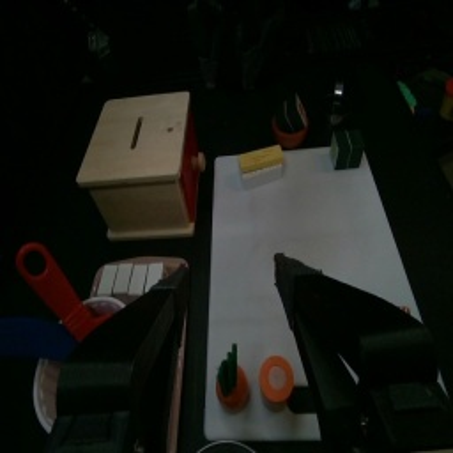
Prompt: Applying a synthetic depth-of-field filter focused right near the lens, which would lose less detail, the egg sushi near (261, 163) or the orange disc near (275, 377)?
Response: The orange disc

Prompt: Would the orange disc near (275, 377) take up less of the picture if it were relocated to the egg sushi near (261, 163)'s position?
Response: Yes

